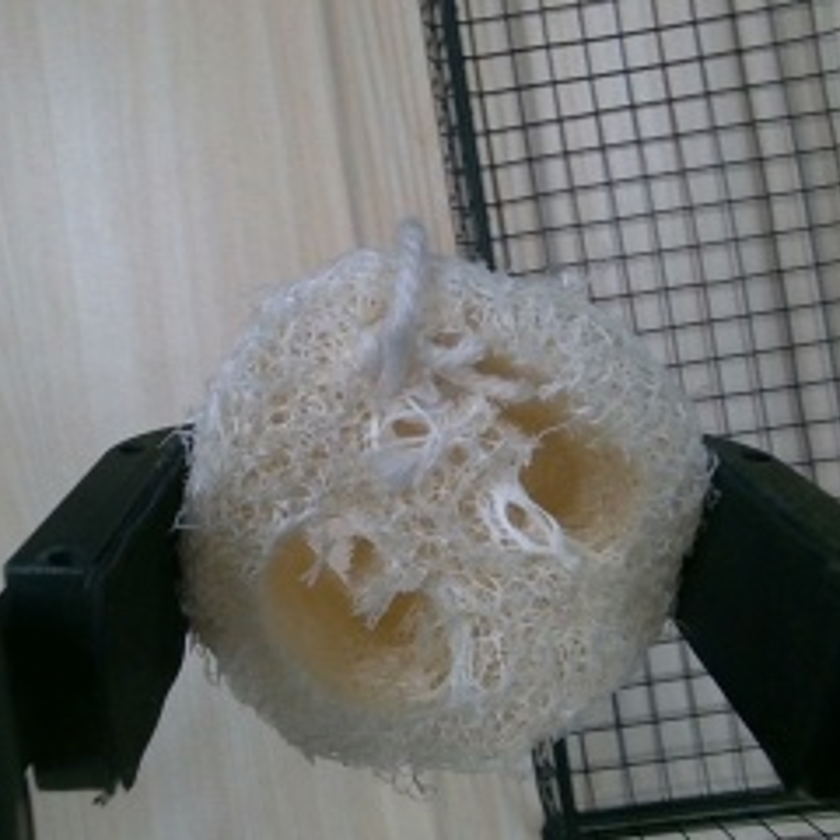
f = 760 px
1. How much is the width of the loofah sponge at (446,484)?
Looks like 50 mm.
